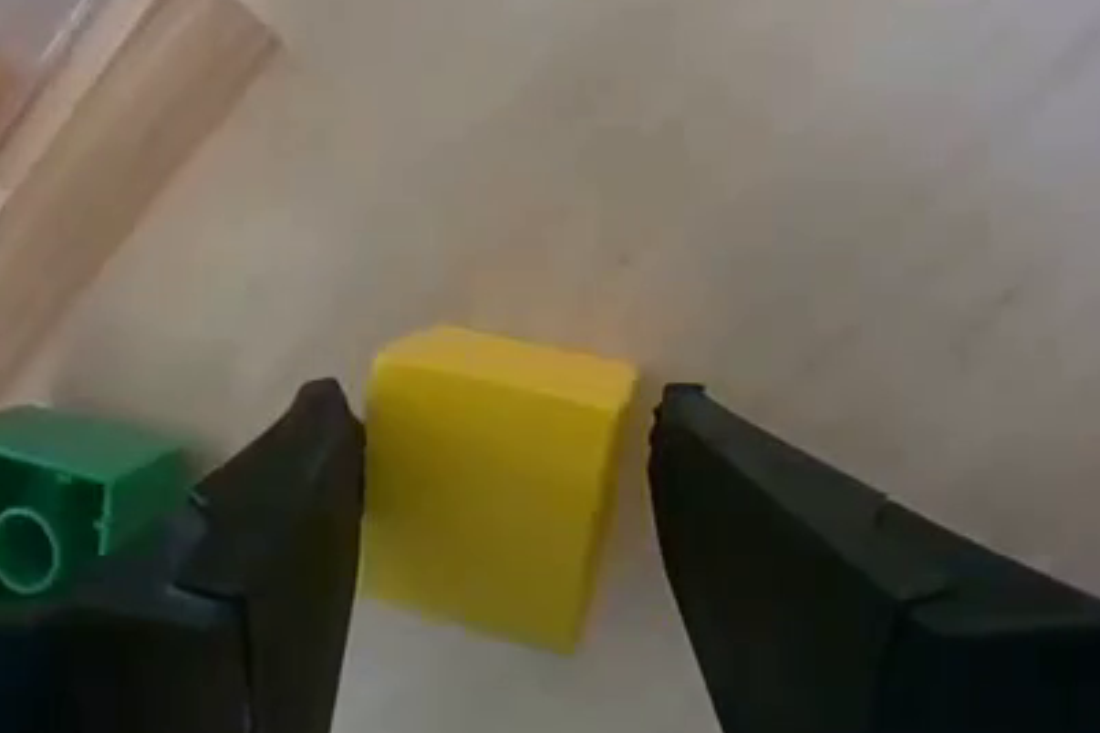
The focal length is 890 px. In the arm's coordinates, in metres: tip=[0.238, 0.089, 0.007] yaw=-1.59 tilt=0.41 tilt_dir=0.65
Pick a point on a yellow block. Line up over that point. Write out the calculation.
Yellow block: pixel (488, 485)
Going straight down, the gripper lands at: (511, 422)
Offset right in the image ~ -0.002 m
Offset up in the image ~ -0.007 m
Image right, in the arm's axes = (cos(yaw), sin(yaw)) = (cos(-1.59), sin(-1.59)) = (-0.019, -1.000)
Image up, in the arm's axes = (-sin(yaw), cos(yaw)) = (1.000, -0.019)
Move = offset right * image right + offset up * image up = -0.002 * (-0.019, -1.000) + (-0.007) * (1.000, -0.019) = (-0.007, 0.002) m
New position = tip + move = (0.238, 0.089) + (-0.007, 0.002) = (0.231, 0.091) m
Length of the move = sqrt((-0.007)**2 + 0.002**2) = 0.007 m
Lined up already (within 0.02 m)? 0.007 < 0.02, so yes
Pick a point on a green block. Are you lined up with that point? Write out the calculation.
Green block: pixel (36, 512)
Going straight down, the gripper lands at: (511, 422)
Offset right in the image ~ -0.070 m
Offset up in the image ~ -0.017 m
Image right, in the arm's axes = (cos(yaw), sin(yaw)) = (cos(-1.59), sin(-1.59)) = (-0.019, -1.000)
Image up, in the arm's axes = (-sin(yaw), cos(yaw)) = (1.000, -0.019)
Move = offset right * image right + offset up * image up = -0.070 * (-0.019, -1.000) + (-0.017) * (1.000, -0.019) = (-0.016, 0.070) m
New position = tip + move = (0.238, 0.089) + (-0.016, 0.070) = (0.222, 0.159) m
Length of the move = sqrt((-0.016)**2 + 0.070**2) = 0.072 m
Lined up (within 0.02 m)? 0.072 >= 0.02, so no
